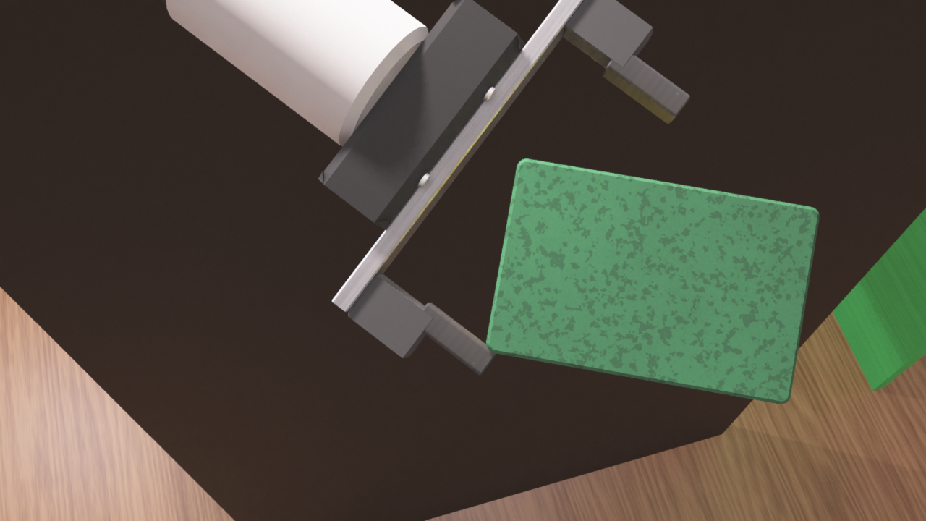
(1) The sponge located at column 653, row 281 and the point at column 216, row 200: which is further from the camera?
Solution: point at column 216, row 200
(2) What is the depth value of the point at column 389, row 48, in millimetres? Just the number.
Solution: 284
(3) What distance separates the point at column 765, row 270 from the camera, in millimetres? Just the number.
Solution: 281
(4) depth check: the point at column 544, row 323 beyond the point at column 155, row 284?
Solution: no
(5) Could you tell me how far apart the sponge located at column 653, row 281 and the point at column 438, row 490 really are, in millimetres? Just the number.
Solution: 975
